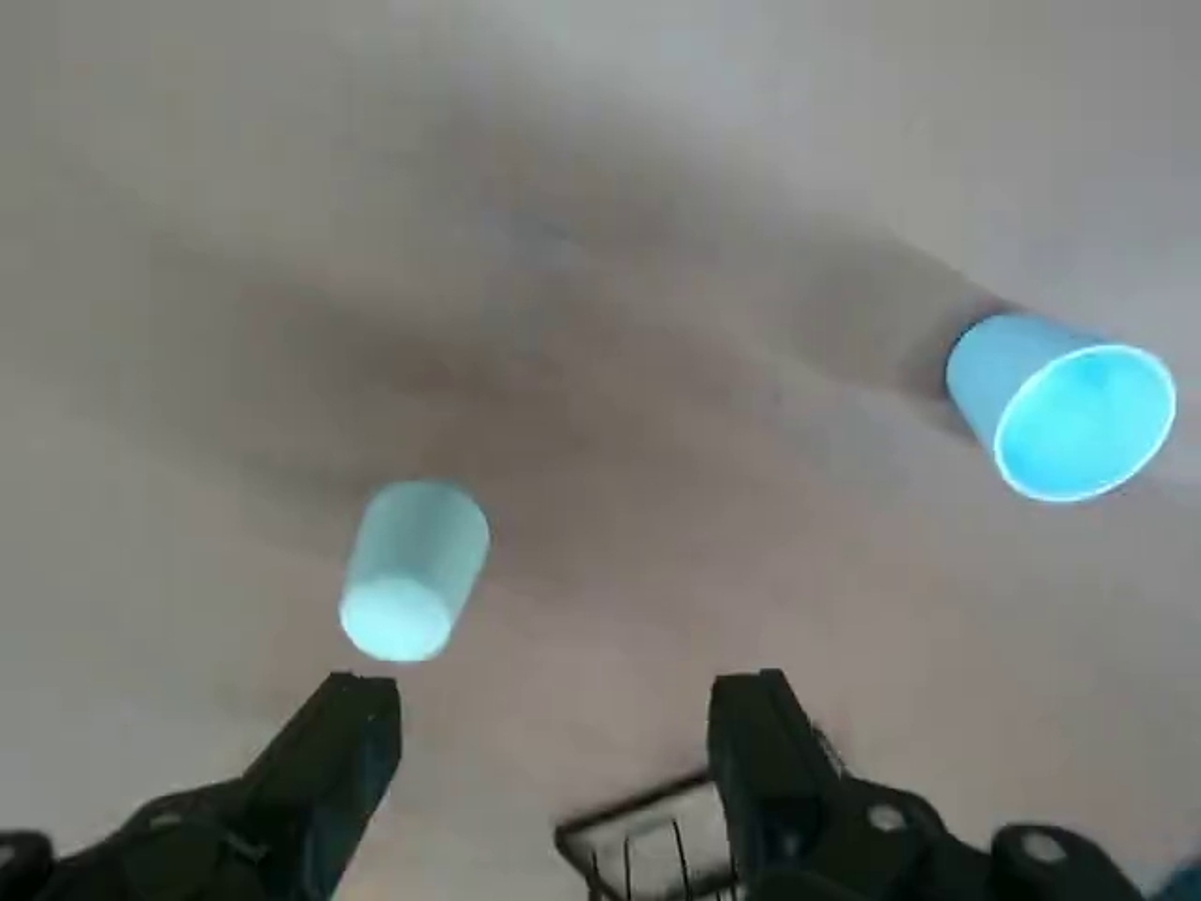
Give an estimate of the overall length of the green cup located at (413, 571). 10.6cm
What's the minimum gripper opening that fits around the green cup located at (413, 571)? 6.7cm
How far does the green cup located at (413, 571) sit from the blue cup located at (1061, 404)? 34.7cm
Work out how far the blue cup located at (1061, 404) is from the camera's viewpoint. 37.9cm
